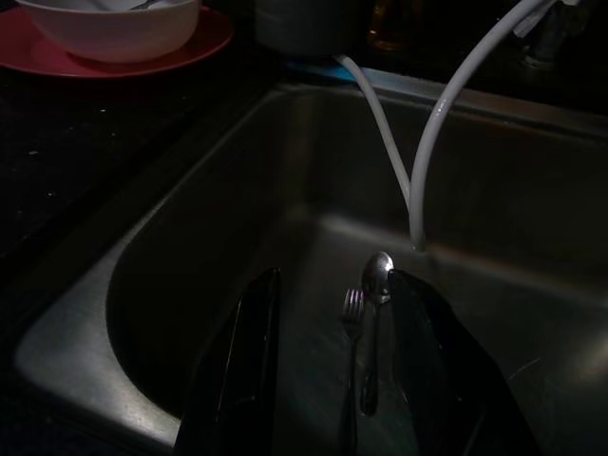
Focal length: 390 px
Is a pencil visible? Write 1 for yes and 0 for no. 0
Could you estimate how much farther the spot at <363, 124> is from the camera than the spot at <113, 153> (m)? Roughly 0.179 meters.
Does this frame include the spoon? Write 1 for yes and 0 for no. 1
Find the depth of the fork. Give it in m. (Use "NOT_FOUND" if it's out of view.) The camera is 0.431 meters from the fork.
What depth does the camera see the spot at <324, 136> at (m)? Estimated at 0.434 meters.
